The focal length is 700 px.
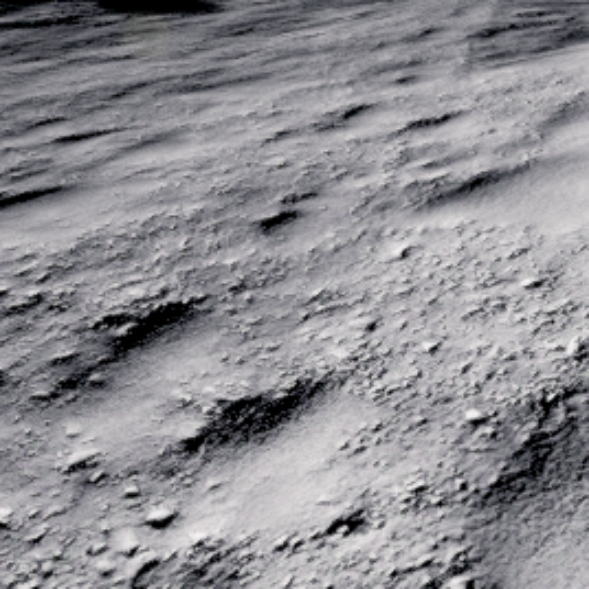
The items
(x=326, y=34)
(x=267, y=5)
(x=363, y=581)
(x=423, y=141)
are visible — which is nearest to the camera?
(x=363, y=581)

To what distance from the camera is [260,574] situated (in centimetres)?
240

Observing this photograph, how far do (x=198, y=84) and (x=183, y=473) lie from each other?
25.6 ft

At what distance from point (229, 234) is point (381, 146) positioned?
6.19 ft

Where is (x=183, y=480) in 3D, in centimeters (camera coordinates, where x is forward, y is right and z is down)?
(288, -44, 70)

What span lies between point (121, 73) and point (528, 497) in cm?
1007

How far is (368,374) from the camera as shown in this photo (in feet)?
10.4

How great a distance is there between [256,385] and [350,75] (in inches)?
251

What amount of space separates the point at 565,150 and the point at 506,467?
3010 millimetres

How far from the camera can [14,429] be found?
3.28m

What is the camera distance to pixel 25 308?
14.1ft

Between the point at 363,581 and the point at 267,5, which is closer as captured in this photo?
the point at 363,581

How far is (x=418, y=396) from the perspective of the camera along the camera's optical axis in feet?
9.65

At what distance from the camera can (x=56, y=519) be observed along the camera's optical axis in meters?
2.79

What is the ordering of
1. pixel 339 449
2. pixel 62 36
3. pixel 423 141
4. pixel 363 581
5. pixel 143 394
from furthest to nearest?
pixel 62 36 → pixel 423 141 → pixel 143 394 → pixel 339 449 → pixel 363 581

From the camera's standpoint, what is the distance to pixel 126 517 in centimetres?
276

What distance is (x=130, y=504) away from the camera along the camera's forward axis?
281 centimetres

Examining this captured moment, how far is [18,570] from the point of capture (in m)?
2.62

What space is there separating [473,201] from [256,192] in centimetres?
174

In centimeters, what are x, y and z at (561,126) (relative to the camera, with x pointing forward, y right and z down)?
(549, 209, -135)

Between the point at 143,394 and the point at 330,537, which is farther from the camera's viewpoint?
the point at 143,394

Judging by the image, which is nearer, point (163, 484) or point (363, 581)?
point (363, 581)

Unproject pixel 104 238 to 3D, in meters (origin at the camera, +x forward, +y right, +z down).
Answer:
(5.08, -1.40, -0.44)
